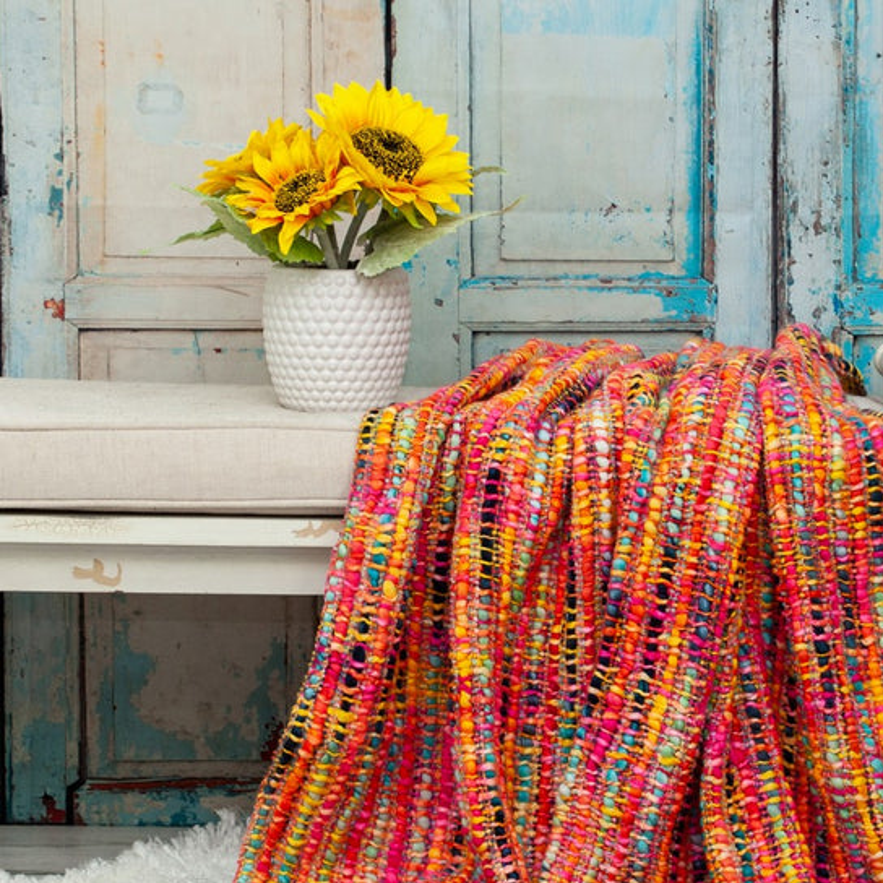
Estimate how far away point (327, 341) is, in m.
3.292
